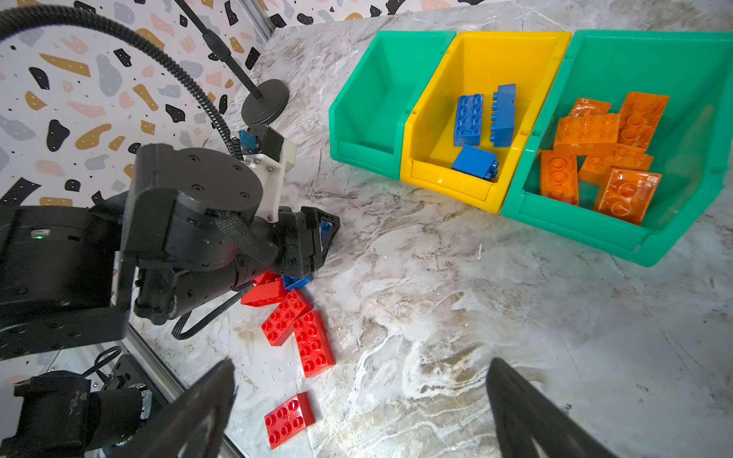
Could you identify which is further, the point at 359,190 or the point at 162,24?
the point at 162,24

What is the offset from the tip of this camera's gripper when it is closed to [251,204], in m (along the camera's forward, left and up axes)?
(0.072, 0.072, 0.065)

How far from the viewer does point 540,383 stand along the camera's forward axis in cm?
23.0

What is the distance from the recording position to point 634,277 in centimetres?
23.3

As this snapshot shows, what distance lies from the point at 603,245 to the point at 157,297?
14.19 inches

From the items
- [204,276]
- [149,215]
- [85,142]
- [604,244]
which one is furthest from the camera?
[85,142]

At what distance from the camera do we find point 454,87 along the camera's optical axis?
338 mm

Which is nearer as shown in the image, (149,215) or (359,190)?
(149,215)

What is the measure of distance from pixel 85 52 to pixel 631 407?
86.8cm

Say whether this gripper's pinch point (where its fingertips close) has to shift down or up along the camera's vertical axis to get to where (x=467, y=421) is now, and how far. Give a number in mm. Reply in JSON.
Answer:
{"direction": "down", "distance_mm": 119}

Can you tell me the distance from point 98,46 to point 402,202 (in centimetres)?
61.8

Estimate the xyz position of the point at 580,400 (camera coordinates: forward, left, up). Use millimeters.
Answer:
(217, -187, -137)

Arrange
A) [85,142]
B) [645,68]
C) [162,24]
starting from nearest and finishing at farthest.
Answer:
[645,68], [85,142], [162,24]

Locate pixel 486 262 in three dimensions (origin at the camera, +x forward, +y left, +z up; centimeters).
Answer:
(28.3, -13.9, -3.6)

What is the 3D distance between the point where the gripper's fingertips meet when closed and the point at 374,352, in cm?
21.4

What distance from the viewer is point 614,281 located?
237mm

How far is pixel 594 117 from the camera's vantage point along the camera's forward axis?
0.832 ft

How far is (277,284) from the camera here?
0.340 metres

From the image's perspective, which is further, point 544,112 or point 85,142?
point 85,142

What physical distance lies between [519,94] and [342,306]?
13.24 inches

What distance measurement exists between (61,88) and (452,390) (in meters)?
0.745

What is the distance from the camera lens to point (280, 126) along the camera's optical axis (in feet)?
1.681

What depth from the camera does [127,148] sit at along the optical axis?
53.7 cm

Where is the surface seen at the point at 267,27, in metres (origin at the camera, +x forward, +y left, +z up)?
(0.683, 0.250, 0.499)

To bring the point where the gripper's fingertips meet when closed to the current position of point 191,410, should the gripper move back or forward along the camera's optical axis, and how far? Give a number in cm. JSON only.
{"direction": "back", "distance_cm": 2.4}

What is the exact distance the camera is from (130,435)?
0.356 m

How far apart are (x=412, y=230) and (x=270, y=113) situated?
38.0cm
